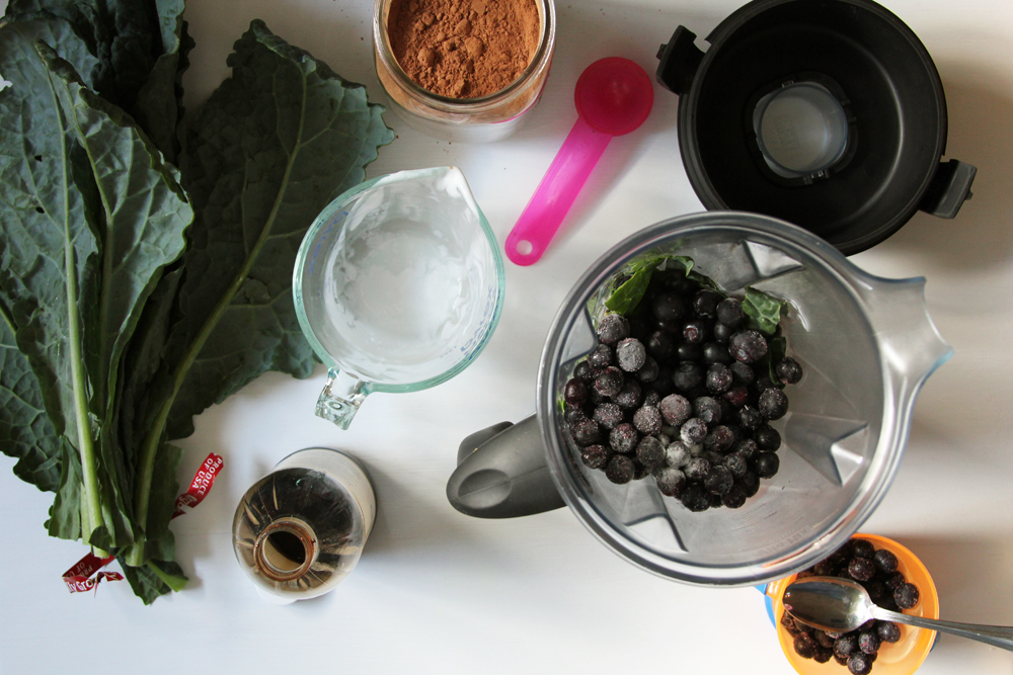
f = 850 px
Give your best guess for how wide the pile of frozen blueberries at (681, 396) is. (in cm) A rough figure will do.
11 cm
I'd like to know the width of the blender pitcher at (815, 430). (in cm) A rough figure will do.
21 cm
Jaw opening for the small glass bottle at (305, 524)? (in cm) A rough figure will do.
6 cm
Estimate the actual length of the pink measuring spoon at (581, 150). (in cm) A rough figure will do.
12 cm
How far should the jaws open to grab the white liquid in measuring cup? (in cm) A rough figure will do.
9 cm
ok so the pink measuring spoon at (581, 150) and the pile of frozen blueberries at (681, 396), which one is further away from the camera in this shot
The pink measuring spoon
